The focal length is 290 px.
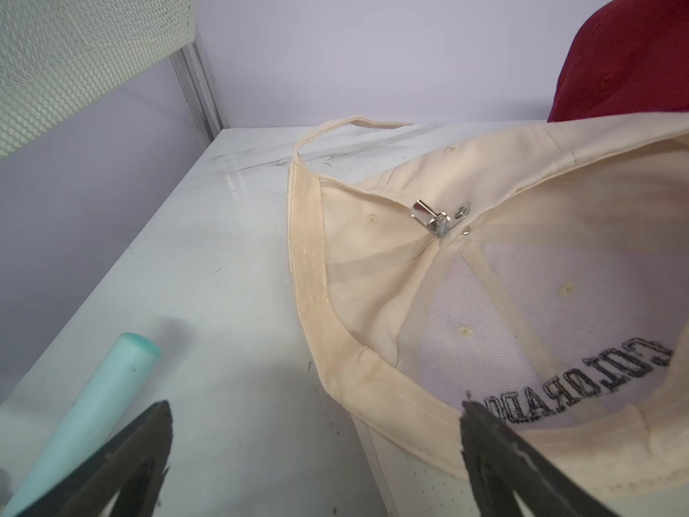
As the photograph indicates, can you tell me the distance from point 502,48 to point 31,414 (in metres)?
0.513

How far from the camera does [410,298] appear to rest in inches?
8.08

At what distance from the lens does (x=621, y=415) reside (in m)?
0.130

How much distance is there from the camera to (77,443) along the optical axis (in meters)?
0.131

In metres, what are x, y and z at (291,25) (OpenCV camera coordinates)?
(-0.066, -0.263, 0.342)

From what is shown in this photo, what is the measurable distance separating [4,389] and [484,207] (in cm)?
34.5

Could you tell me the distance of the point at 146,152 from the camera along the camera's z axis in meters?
0.318

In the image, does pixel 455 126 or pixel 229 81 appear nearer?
pixel 455 126

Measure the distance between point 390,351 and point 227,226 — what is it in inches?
7.41

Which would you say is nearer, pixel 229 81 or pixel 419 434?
pixel 419 434

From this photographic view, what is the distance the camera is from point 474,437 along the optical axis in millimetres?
95

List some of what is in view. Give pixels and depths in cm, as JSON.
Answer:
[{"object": "teal handle", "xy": [91, 403], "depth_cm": 13.6}, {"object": "strap", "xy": [355, 123], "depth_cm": 39.0}]

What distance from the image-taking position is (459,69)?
1.158 feet

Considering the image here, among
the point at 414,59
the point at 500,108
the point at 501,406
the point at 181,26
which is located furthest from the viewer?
the point at 500,108

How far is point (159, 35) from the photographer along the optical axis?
0.172 m

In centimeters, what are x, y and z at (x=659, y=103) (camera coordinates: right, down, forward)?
(14.6, -6.8, 14.8)

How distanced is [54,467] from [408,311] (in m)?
0.202

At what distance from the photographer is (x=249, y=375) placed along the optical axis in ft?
0.589
